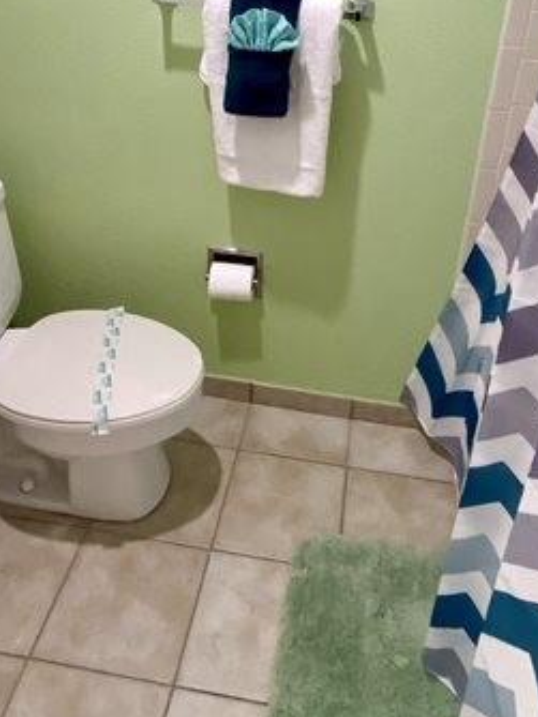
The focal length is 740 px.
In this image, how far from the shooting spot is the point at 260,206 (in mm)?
1772

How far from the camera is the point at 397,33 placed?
57.0 inches

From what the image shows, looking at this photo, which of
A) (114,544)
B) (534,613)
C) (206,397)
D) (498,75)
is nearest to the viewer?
(534,613)

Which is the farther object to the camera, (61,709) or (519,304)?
(61,709)

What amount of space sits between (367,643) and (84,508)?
68cm

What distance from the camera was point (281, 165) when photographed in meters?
1.61

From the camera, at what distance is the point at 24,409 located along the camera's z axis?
1.56 metres

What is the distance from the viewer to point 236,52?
142cm

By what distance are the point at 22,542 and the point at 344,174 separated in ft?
3.58

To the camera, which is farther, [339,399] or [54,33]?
[339,399]

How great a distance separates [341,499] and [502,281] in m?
0.70

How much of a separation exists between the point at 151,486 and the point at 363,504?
505 millimetres

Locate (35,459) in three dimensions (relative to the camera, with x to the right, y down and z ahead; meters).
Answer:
(-0.53, 0.20, 1.80)

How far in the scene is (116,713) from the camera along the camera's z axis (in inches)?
60.5

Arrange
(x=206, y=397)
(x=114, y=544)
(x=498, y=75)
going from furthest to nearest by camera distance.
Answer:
(x=206, y=397)
(x=114, y=544)
(x=498, y=75)

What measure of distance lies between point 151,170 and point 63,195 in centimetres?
25

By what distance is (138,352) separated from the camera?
1.68m

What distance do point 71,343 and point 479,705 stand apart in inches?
40.8

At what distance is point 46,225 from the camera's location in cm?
191

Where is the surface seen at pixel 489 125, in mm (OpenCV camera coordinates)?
(488, -516, 1539)

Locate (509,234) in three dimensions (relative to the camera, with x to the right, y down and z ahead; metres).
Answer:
(0.49, -0.26, 1.48)

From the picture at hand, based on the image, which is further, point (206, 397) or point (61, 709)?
point (206, 397)

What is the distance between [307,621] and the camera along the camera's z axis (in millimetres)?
1666
